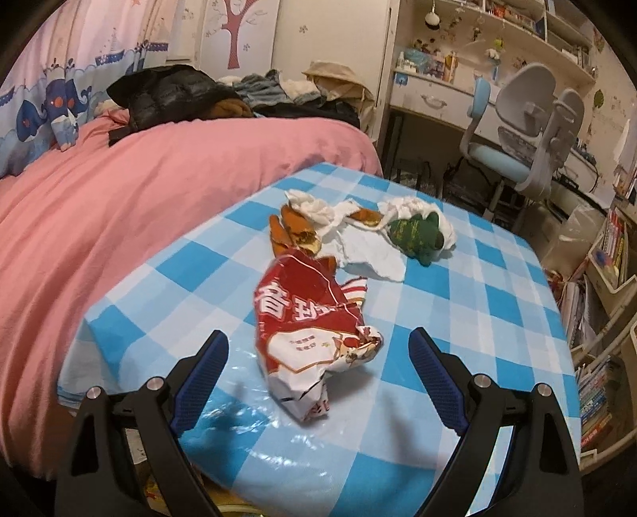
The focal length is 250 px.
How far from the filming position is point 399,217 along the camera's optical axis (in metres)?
0.290

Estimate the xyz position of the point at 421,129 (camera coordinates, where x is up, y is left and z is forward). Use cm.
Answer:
(93.4, -69.6, 136.0)

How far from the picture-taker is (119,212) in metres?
0.213

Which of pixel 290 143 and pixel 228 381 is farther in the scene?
pixel 290 143

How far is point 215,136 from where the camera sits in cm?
42.3

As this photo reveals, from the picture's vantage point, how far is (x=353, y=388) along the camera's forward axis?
149 millimetres

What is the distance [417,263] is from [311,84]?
95.8cm

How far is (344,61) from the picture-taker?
86.1cm

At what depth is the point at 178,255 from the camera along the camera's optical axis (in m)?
0.224

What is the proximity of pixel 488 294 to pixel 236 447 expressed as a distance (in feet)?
0.958

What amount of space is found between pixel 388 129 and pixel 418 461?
1.363 metres

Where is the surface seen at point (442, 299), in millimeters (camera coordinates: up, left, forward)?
(-33, -127, 227)

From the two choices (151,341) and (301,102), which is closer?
(151,341)

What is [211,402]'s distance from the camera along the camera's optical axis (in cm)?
12.4

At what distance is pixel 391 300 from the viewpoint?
219 mm

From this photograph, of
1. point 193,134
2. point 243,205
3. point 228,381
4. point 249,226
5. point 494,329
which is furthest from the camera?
point 193,134

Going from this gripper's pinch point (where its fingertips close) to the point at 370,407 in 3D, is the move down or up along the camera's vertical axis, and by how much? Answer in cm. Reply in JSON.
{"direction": "down", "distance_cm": 5.5}

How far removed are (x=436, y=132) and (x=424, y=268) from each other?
1544 mm

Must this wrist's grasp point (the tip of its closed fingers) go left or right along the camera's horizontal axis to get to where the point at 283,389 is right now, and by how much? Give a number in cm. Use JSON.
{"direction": "left", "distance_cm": 2.0}

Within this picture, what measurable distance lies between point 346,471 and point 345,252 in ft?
0.646

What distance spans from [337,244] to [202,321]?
0.516ft

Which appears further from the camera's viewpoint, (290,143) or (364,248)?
(290,143)

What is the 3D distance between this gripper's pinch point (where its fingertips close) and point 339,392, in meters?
0.050

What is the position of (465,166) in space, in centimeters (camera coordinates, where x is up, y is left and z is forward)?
(65.2, -94.3, 127.7)

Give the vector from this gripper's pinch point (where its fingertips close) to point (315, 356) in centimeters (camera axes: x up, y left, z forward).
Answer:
(-1.0, 0.3, -0.8)

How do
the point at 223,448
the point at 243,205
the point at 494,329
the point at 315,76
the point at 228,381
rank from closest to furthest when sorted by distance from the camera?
1. the point at 223,448
2. the point at 228,381
3. the point at 494,329
4. the point at 243,205
5. the point at 315,76

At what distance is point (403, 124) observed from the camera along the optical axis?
1399 mm
